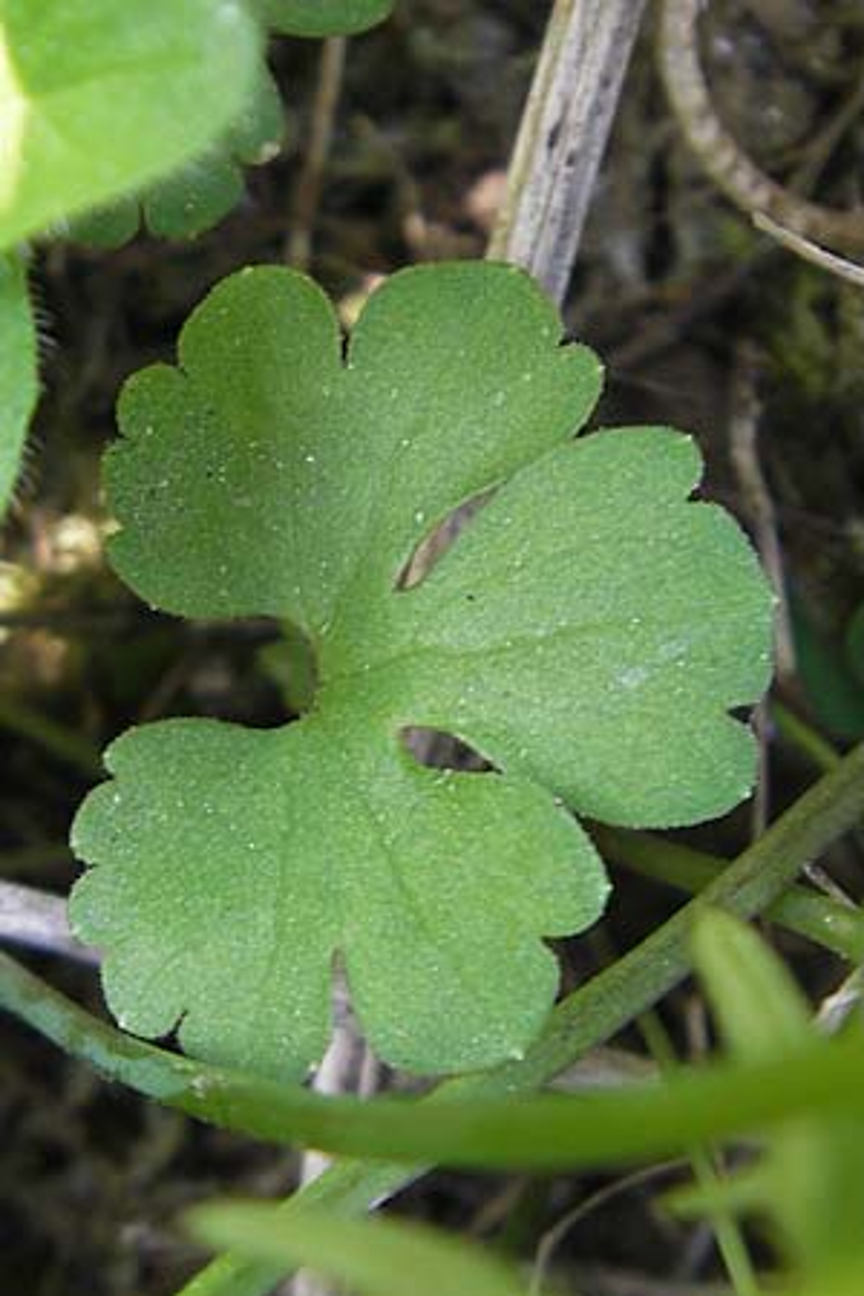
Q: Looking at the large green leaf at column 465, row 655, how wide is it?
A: about 0.025 metres
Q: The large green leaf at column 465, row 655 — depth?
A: about 0.111 metres
